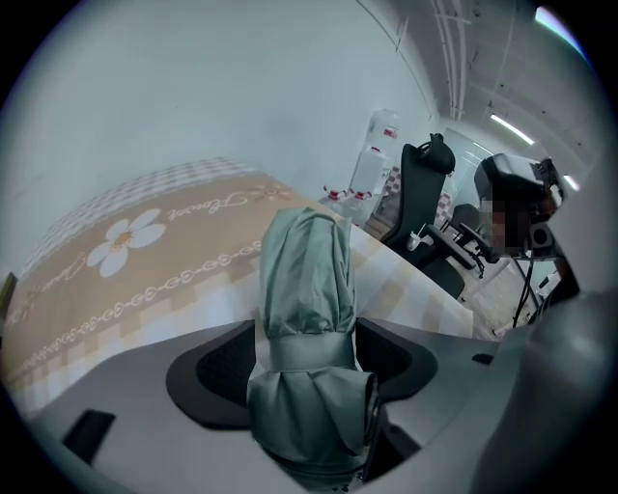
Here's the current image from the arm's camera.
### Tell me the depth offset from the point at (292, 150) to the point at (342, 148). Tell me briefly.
Depth difference is 24.6 cm.

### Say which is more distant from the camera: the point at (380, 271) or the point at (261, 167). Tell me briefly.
the point at (261, 167)

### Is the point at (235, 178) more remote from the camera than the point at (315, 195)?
no

